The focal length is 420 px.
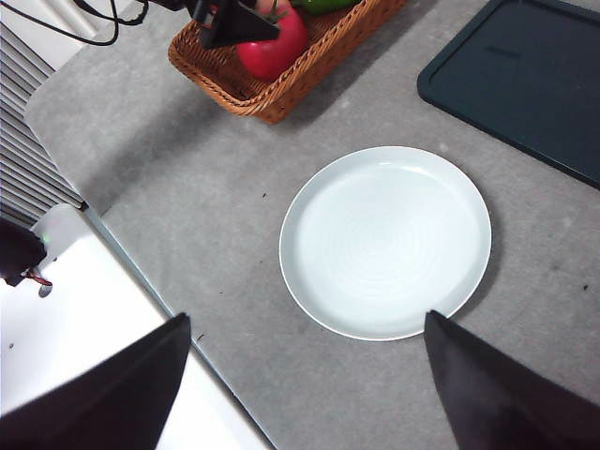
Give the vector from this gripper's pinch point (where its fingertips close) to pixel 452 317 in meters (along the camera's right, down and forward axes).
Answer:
(0.116, 0.046, 0.218)

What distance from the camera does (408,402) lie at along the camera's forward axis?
32.6 centimetres

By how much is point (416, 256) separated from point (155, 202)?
0.312m

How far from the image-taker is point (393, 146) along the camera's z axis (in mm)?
409

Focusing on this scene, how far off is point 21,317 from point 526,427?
57.3cm

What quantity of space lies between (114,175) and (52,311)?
0.588 ft

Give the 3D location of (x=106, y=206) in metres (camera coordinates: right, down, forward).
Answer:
(-0.250, -0.021, 0.528)

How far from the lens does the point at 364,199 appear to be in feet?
1.346

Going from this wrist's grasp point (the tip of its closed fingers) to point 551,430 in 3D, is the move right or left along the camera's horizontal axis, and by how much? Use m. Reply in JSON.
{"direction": "right", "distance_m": 0.038}

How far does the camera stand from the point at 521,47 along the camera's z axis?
424 mm

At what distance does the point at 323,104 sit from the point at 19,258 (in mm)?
402

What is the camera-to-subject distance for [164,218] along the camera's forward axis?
48.9 cm

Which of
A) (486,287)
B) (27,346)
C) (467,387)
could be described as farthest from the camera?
(27,346)

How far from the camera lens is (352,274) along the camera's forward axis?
0.382 m

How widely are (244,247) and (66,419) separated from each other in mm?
366

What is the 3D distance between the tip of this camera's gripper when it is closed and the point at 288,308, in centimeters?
27.3

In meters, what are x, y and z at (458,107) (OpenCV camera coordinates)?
(0.148, -0.114, 0.415)

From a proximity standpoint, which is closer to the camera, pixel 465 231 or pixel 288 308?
pixel 465 231

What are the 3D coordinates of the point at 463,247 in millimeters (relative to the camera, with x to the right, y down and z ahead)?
(132, 20, 359)

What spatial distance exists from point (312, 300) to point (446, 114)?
0.227 m

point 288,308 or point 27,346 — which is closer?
point 288,308

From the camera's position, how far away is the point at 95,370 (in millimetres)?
89

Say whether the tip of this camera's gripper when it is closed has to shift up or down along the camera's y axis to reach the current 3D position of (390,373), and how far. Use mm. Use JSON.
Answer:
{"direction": "down", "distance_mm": 90}

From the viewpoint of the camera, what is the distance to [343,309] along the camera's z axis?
369 millimetres

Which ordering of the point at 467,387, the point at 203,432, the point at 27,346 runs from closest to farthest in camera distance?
the point at 467,387, the point at 203,432, the point at 27,346

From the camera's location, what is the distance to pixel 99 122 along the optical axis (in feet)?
1.993

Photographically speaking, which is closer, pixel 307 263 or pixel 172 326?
pixel 172 326
